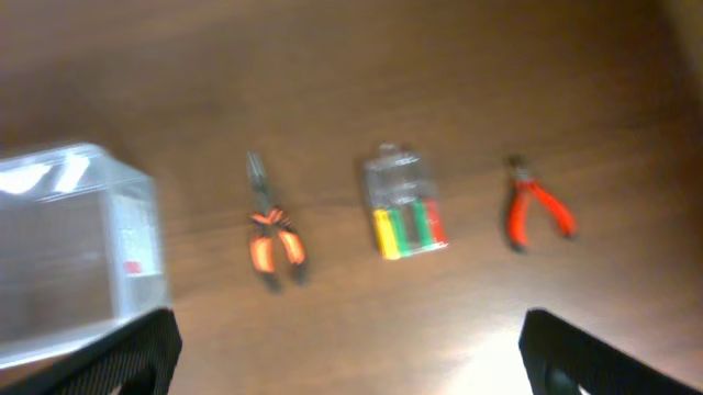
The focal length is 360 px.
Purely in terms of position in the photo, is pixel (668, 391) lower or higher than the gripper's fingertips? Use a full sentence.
In the photo, pixel (668, 391) appears lower than the gripper's fingertips.
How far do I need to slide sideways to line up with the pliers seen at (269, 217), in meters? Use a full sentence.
To line the gripper up with the pliers seen at (269, 217), it needs to move 0.095m to the left.
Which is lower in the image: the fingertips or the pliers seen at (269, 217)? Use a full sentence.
The fingertips are lower in the image.
